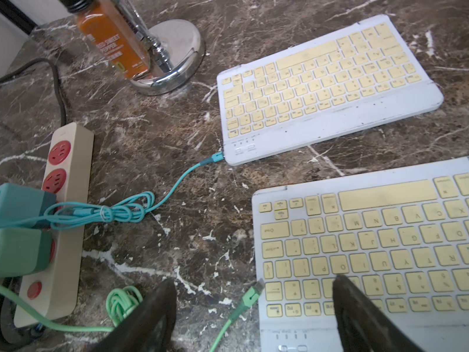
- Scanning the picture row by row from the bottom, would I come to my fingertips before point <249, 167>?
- Yes.
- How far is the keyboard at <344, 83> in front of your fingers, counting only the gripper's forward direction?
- 7.9 in.
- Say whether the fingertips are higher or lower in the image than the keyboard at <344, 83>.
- Lower.
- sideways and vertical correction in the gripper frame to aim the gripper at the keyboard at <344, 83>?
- Right: 4.3 in and up: 2.9 in.
